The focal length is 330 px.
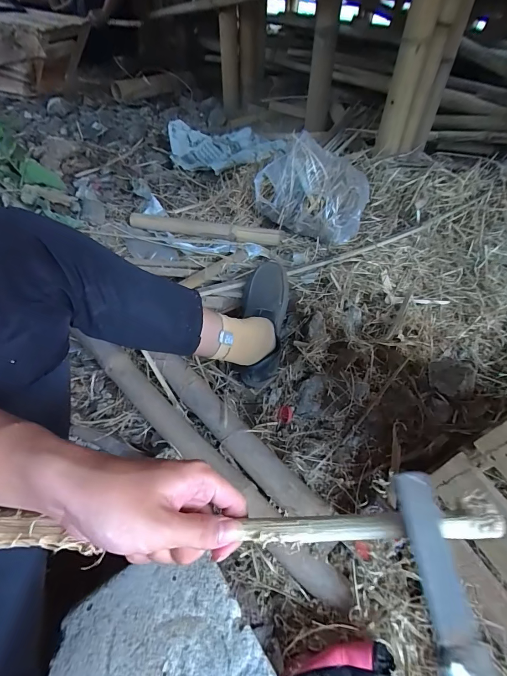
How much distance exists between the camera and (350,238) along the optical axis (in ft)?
2.96

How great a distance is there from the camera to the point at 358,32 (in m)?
1.78

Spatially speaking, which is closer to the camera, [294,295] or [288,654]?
[288,654]

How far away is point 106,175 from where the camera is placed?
1.18m

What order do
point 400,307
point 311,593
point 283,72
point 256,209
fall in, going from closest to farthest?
point 311,593, point 400,307, point 256,209, point 283,72

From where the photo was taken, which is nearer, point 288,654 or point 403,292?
point 288,654

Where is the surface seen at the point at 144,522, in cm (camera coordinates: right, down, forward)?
(-6.7, 11.4, 21.0)

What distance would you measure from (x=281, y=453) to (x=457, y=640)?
0.39 metres

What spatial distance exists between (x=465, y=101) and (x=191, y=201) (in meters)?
1.14

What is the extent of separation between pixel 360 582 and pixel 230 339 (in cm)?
39.1

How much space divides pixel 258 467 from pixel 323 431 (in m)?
0.16

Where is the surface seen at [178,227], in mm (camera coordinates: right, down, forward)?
(-219, -322, 952)

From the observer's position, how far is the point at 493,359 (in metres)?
0.72

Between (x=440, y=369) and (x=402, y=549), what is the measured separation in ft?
1.13

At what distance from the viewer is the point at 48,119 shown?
4.684 ft

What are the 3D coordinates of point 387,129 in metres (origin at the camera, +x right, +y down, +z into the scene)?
(0.481, -0.746, 1.154)

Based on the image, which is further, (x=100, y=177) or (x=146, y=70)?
(x=146, y=70)

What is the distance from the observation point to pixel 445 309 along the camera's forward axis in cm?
78.6

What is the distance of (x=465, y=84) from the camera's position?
121.9cm

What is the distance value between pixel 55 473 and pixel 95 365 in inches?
20.35

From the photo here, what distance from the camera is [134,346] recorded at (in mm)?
519

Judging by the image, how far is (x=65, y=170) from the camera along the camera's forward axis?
3.866ft

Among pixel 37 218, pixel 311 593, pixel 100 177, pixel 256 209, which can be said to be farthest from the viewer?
pixel 100 177
